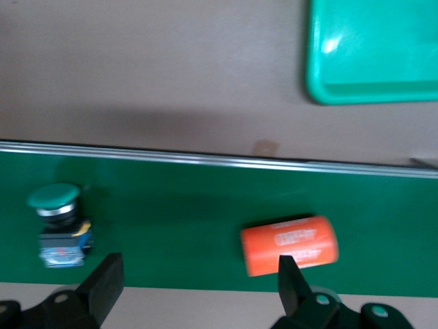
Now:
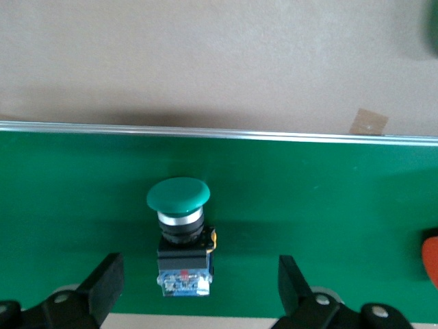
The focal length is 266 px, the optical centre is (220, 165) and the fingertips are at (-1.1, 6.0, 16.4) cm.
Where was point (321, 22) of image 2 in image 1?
[225, 75]
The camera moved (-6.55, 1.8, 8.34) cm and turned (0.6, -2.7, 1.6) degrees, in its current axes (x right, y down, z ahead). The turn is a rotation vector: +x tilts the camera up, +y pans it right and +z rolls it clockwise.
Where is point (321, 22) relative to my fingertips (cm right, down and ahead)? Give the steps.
Match in image 1: (225, 75)
Lens distortion: small
Corrected for the turn = (225, 75) rotated by (-0.6, 2.7, -1.6) degrees = (235, 78)
Shift in x = 235 - 321 = -86 px
Pixels from centre = 235 - 220 = 15 px
Depth = (focal length * move right - pixels from centre * move ahead) / shift = (266 * (-6.55) - 15 * 8.34) / (-86) = (-1742.3 - 125.1) / (-86) = -1867.4 / (-86) = 21.7 cm
Right of the camera = (x - centre x) * depth / focal length = (321 - 220) * 21.7 / 266 = 8.2 cm
Down from the camera = (y - centre y) * depth / focal length = (22 - 165) * 21.7 / 266 = -11.7 cm
Offset = (right, down, depth) - fingertips = (8.2, -11.7, 21.7) - (-1.1, 6.0, 16.4) = (9.3, -17.7, 5.3) cm
Between the fingers? no
